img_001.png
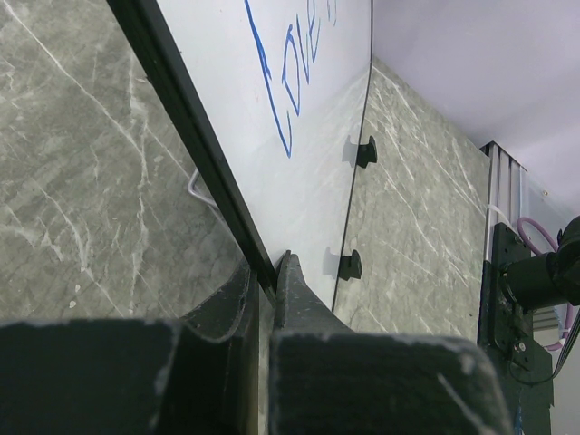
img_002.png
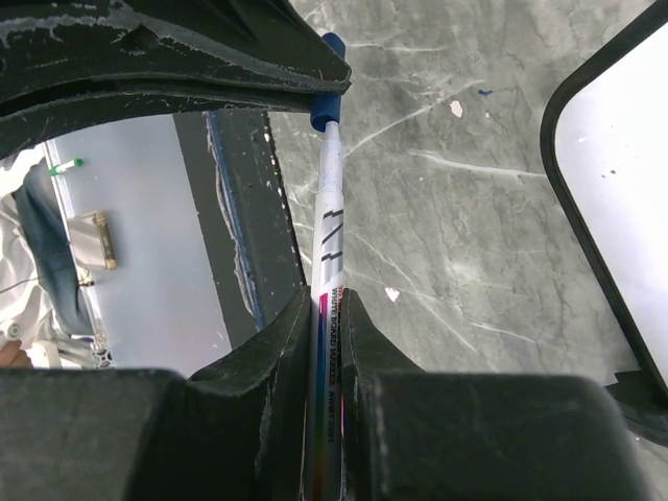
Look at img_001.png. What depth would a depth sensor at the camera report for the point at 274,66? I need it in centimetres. 12.5 cm.
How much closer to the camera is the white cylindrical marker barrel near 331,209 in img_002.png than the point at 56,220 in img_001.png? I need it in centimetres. 10.7 cm.
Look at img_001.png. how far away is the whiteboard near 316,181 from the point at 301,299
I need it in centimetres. 12.1 cm.
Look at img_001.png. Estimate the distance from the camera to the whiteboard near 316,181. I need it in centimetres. 20.9 cm.
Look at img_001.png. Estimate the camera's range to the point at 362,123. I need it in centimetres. 45.4 cm.
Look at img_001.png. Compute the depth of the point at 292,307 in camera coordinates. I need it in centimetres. 9.0 cm.
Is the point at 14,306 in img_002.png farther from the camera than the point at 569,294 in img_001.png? Yes.
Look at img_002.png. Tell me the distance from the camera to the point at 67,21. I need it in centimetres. 8.0 cm.
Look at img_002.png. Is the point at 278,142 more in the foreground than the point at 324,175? No.
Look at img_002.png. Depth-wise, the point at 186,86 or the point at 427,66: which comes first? The point at 186,86.
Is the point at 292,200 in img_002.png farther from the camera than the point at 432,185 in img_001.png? No.
